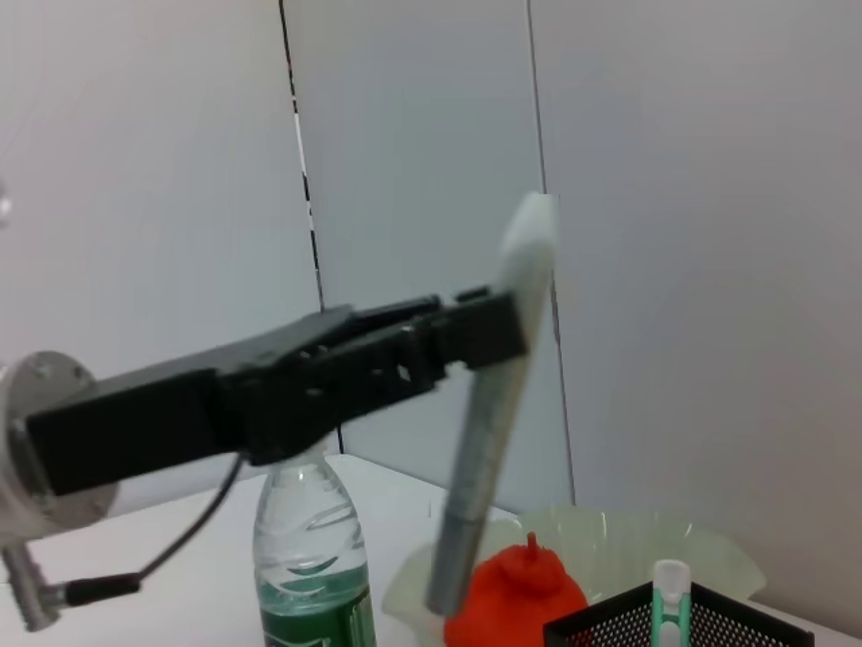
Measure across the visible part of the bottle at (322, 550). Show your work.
Physical size ≈ 5.8 cm
Opposite edges: (253, 558), (364, 546)
Size in pixels = √((364 - 253)² + (558 - 546)²) = 112 px
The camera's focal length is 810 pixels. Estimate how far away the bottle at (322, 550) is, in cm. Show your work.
Depth = focal length × physical size / size in pixels = 810 × 5.8 / 112 = 41.9 cm
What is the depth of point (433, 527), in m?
0.735
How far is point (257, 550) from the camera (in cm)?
42.8
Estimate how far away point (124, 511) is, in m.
0.876
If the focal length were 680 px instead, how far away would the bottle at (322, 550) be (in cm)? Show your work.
Depth = focal length × physical size / size in pixels = 680 × 5.8 / 112 = 35.2 cm
